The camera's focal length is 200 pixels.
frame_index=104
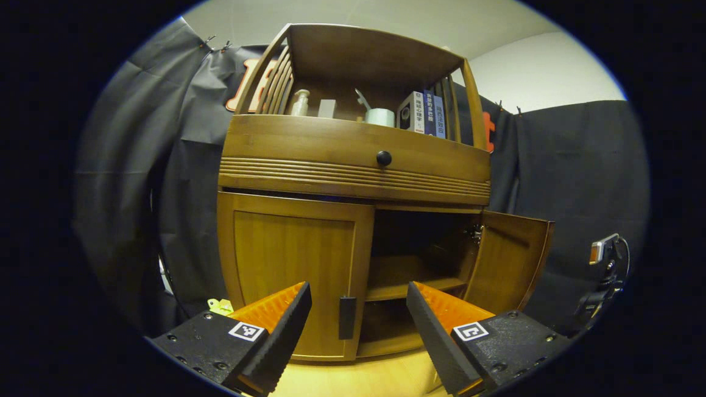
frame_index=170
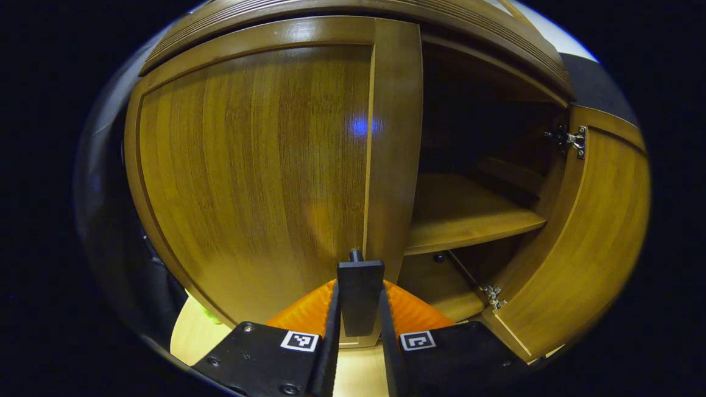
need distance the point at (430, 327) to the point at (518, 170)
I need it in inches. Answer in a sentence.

The point at (430, 327) and the point at (518, 170) are 13.4 inches apart.

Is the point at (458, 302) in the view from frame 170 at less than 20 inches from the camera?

yes

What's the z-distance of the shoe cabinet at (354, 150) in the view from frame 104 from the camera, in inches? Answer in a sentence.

The range from the camera to the shoe cabinet at (354, 150) in the view from frame 104 is 12.5 inches.

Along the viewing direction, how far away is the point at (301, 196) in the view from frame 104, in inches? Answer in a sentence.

The point at (301, 196) in the view from frame 104 has a depth from the camera of 12.7 inches.

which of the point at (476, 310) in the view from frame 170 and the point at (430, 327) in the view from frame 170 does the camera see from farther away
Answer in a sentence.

Of the two, the point at (476, 310) in the view from frame 170 and the point at (430, 327) in the view from frame 170, the farther is the point at (476, 310) in the view from frame 170.

